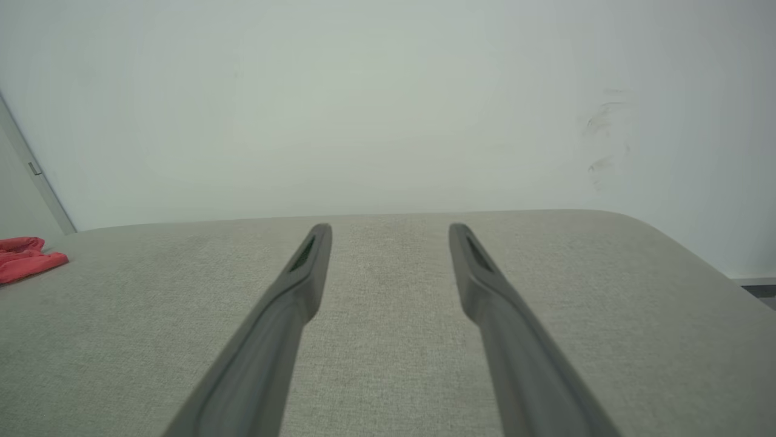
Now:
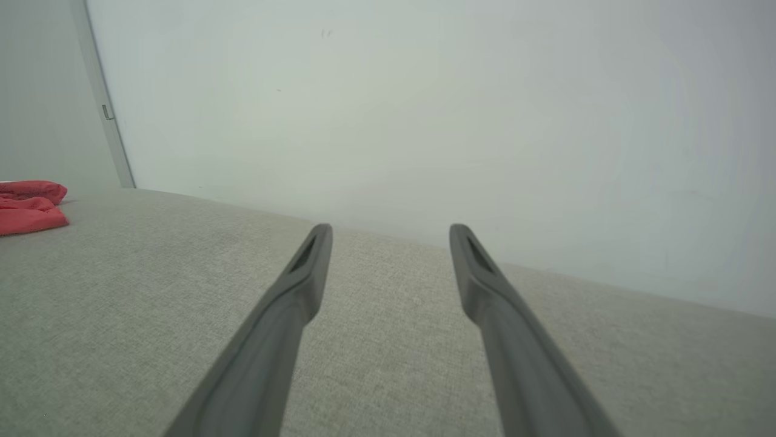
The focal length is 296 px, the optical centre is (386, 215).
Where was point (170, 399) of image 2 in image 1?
[211, 306]
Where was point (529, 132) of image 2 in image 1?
[394, 125]
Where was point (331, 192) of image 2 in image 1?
[266, 195]
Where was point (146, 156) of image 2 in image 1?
[83, 200]
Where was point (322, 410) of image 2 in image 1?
hidden
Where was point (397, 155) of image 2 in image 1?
[310, 157]
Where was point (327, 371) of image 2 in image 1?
hidden
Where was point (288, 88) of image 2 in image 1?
[211, 120]
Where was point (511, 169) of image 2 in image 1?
[390, 152]
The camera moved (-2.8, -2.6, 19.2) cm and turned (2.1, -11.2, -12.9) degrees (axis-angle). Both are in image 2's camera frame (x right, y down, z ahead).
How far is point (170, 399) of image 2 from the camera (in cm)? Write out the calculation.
Same point in image 1: (211, 306)
Lens distortion: too large to triangulate
Estimated depth ≈ 15.1 cm
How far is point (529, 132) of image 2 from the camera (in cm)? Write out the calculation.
Same point in image 1: (394, 125)
Lens distortion: small
Without the rotation = (394, 125) rotated by (-2.1, 11.2, 12.9) degrees = (471, 145)
Shift in x = 471 - 529 = -58 px
Pixels from centre = 471 - 386 = 85 px
Depth = (focal length × move right - pixels from centre × move ahead) / shift = (296 × (-2.8) - 85 × 19.2) / (-58) = (-828.8 - 1632) / (-58) = -2460.8 / (-58) = 42.4 cm
